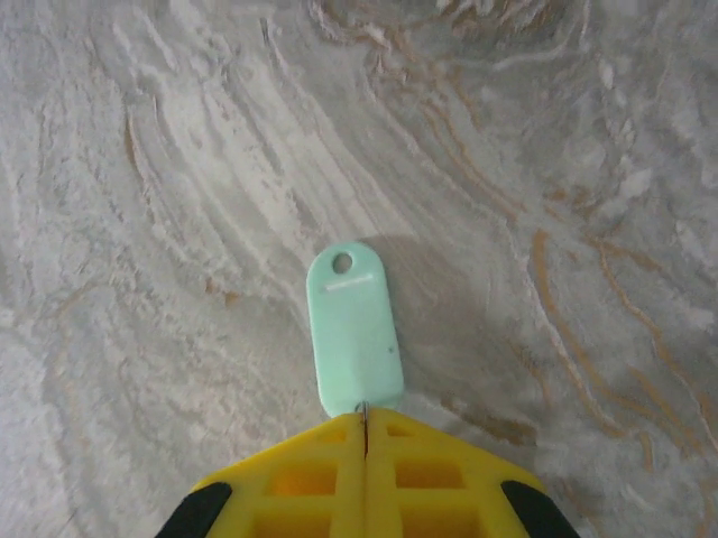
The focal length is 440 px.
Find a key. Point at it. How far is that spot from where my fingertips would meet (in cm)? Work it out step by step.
Where the fingertips would meet: pixel (365, 435), depth ~ 9.3 cm
Key: pixel (355, 331), depth ~ 11.3 cm
Ahead = object depth - fingertip depth = 11.3 - 9.3 = 2.0 cm
Right of the fingertips ~ -0.2 cm
Down from the fingertips ~ -1.9 cm
Distance = sqrt(ahead**2 + right**2 + down**2) = sqrt(2.0**2 + (-0.2)**2 + (-1.9)**2) = 2.8 cm
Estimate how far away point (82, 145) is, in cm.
14.6
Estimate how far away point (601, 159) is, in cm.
11.3
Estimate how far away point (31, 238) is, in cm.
14.4
